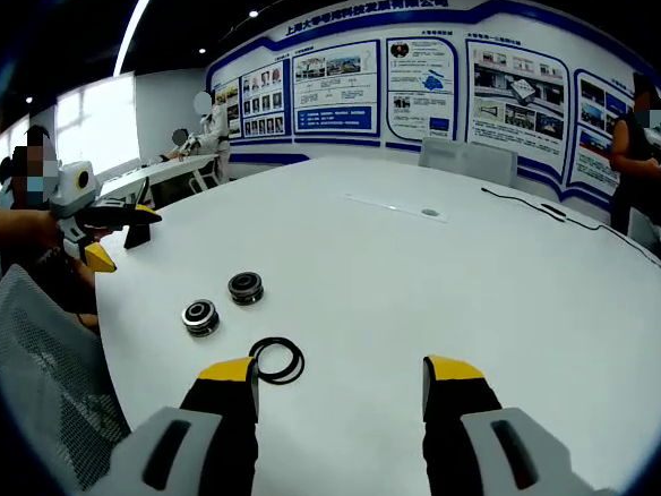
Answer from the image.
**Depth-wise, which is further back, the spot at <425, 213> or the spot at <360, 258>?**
the spot at <425, 213>

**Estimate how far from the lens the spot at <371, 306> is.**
253 millimetres

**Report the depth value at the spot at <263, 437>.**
128 millimetres

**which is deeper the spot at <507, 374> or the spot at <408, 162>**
the spot at <408, 162>

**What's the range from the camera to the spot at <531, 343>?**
173 millimetres

